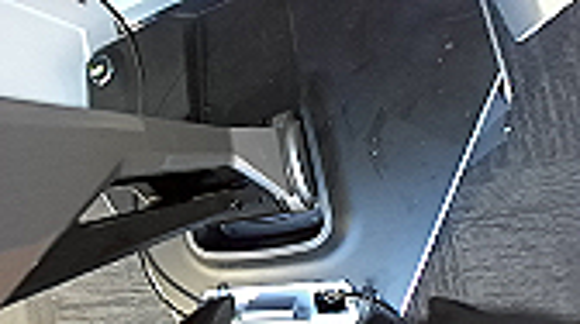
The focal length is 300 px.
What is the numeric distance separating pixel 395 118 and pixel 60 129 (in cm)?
34.8

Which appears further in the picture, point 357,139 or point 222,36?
point 222,36

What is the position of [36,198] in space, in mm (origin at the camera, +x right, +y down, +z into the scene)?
(-94, 13, 114)

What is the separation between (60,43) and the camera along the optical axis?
64.6cm

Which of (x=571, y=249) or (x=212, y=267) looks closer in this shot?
(x=212, y=267)

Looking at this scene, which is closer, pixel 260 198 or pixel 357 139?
pixel 260 198

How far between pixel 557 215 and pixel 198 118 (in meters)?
0.676

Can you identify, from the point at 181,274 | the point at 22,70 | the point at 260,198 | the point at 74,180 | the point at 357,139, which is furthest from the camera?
the point at 22,70

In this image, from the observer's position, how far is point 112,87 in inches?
21.58

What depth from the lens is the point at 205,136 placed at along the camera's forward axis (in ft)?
0.745

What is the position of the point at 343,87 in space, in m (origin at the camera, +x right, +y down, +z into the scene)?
(0.083, -0.104, 0.404)

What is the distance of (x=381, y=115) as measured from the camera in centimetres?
38.4

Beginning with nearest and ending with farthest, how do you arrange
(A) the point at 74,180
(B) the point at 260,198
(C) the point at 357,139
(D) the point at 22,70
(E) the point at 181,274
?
1. (A) the point at 74,180
2. (B) the point at 260,198
3. (C) the point at 357,139
4. (E) the point at 181,274
5. (D) the point at 22,70

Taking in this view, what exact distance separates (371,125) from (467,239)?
1.301ft

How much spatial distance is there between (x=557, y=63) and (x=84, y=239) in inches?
30.00

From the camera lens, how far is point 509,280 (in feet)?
1.920

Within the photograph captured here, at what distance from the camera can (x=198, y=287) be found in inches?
18.00

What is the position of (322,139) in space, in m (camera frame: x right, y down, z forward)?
(0.056, -0.034, 0.408)

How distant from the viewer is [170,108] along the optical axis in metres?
0.501

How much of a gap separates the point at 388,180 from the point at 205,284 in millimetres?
305

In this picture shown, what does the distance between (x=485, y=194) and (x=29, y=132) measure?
69.6 centimetres

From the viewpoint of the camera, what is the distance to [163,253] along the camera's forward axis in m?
0.484

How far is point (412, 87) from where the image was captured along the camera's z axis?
374 mm
